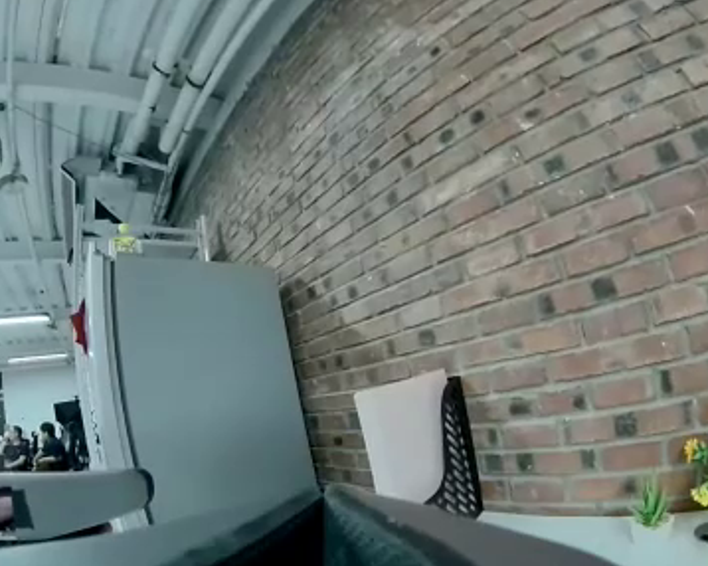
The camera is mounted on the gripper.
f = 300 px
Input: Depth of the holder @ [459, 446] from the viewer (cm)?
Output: About 51.9 cm.
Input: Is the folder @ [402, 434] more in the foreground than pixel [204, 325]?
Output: Yes.
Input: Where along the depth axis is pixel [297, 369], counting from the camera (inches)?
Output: About 38.1 in.
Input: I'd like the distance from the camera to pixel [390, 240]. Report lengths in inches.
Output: About 29.5 in.
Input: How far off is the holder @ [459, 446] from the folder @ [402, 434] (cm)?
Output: About 16.0 cm.
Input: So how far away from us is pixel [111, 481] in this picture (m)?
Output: About 0.097 m.
